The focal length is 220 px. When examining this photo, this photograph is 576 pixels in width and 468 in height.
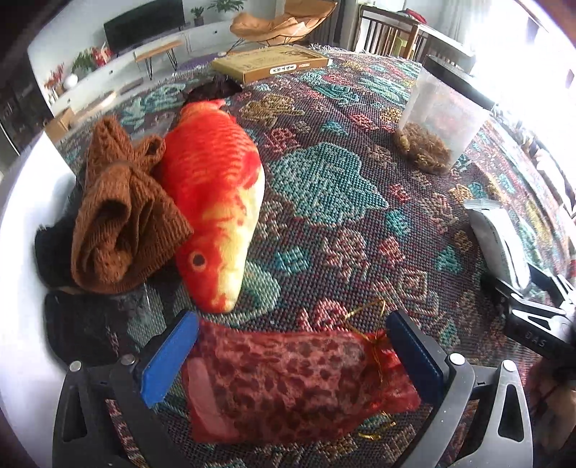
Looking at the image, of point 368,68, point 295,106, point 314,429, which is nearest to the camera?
point 314,429

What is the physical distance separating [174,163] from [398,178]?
20.0cm

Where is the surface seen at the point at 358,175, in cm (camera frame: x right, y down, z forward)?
(6.2, -6.7, 19.2)

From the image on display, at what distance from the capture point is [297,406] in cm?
8.7

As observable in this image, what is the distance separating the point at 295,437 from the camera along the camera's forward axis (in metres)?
0.079

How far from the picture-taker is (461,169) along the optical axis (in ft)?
0.712

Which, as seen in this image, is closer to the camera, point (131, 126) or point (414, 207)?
point (414, 207)

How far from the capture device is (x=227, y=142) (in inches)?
5.67

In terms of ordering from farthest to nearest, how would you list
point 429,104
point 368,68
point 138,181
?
point 368,68 → point 429,104 → point 138,181

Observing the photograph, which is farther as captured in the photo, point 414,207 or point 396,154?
point 396,154

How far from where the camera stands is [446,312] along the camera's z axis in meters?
0.142

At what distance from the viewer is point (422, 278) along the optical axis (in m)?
0.153

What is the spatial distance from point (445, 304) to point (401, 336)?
92mm

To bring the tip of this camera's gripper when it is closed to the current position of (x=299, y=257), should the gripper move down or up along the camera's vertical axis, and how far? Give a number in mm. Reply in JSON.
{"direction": "up", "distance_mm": 28}

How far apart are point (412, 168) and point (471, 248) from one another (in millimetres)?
107

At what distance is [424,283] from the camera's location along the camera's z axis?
152 mm

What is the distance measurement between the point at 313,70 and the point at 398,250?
0.351 m

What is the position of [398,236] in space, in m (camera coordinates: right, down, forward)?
(0.088, -0.009, 0.167)

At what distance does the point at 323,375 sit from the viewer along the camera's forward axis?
95 mm

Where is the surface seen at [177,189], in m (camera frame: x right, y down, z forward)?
(-0.073, -0.037, 0.126)

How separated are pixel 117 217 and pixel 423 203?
243mm

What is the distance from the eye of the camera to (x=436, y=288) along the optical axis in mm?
151

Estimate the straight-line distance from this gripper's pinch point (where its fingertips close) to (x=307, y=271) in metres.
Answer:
0.031

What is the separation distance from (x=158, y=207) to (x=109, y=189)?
0.037 m

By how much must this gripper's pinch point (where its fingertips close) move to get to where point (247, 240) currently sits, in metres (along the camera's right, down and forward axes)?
(-0.027, -0.039, 0.008)

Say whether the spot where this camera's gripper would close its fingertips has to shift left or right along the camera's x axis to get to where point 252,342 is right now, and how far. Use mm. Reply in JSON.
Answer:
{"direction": "left", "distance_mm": 19}

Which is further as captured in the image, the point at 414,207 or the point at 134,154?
the point at 414,207
